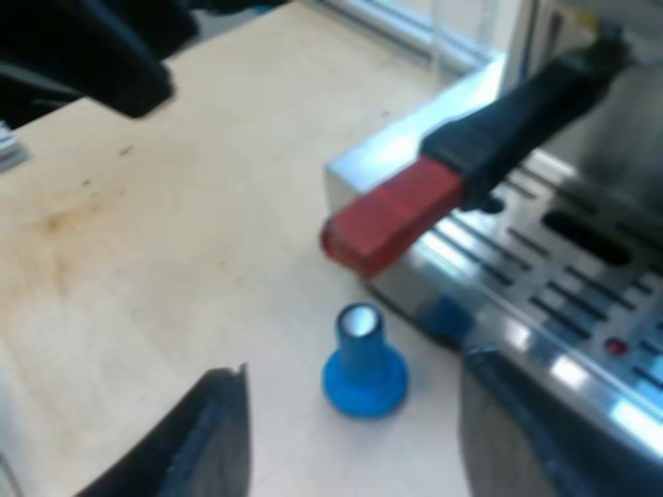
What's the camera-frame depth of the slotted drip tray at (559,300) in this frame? Approximately 34.0 centimeters.
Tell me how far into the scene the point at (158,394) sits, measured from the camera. 38.7 centimeters, roughly.
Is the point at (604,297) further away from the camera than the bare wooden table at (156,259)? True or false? False.
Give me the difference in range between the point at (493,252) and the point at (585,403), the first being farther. The point at (493,252) is 5.7 centimeters farther back.
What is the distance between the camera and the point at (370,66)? 60.1 centimeters, roughly.
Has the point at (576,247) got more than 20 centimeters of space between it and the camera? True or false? True.
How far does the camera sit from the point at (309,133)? The camera is 54.1 centimeters from the point at (309,133).
